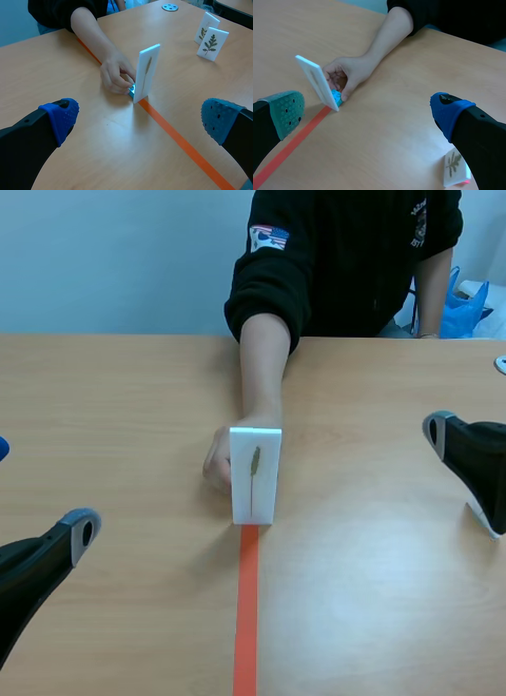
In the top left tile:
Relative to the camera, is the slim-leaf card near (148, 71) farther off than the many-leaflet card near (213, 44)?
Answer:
No
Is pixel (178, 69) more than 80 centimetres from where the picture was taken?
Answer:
No
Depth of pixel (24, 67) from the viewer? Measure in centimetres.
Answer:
Somewhere near 43.0 centimetres.
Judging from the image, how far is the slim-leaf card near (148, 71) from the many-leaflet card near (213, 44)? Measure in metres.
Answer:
About 0.270 metres, straight-line.
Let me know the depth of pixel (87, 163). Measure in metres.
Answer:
Depth: 0.282 metres.
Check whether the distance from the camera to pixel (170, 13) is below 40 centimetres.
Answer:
No
